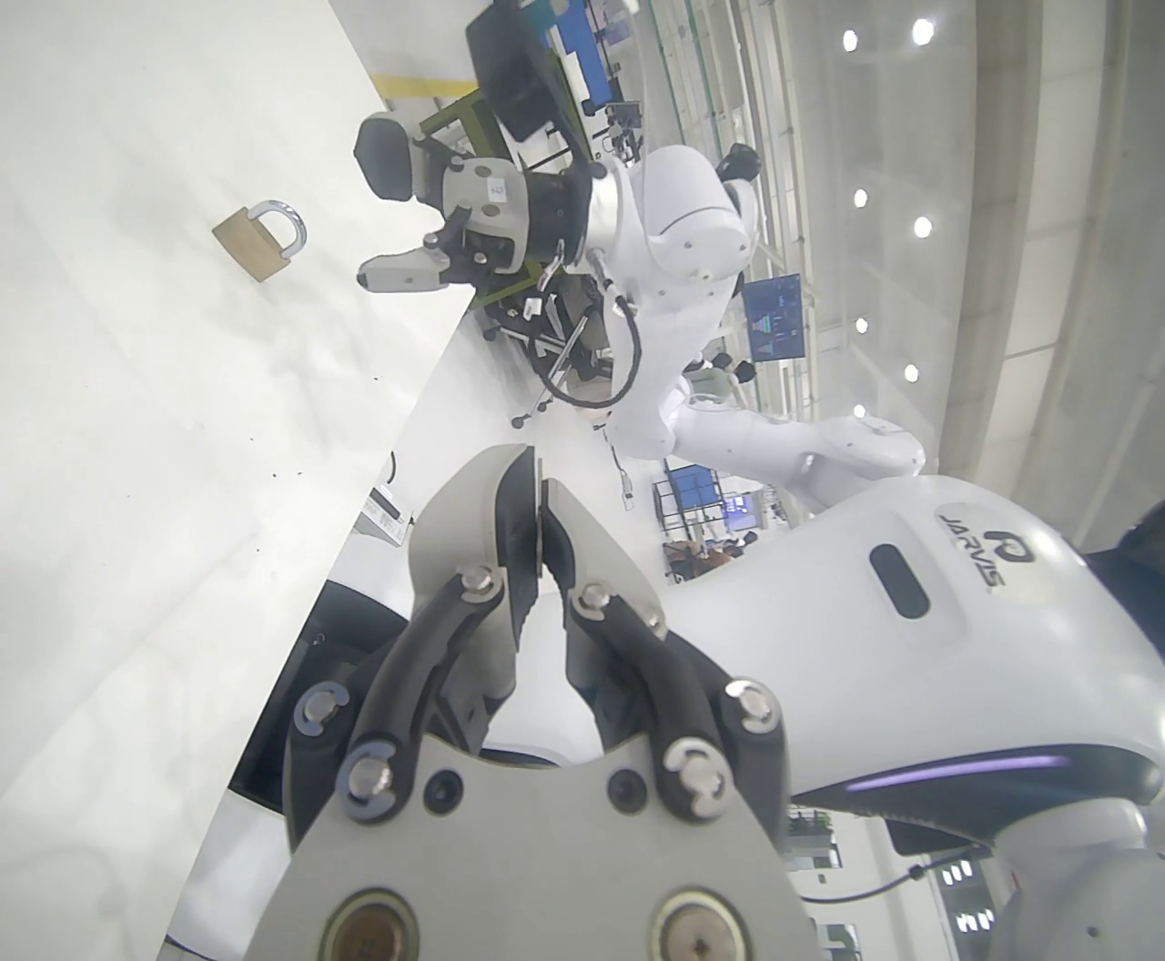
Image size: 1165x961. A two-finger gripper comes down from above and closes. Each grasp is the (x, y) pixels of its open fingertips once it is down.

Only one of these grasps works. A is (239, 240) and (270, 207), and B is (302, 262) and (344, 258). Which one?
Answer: A

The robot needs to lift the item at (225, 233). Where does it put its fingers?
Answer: [[219, 188], [309, 277]]

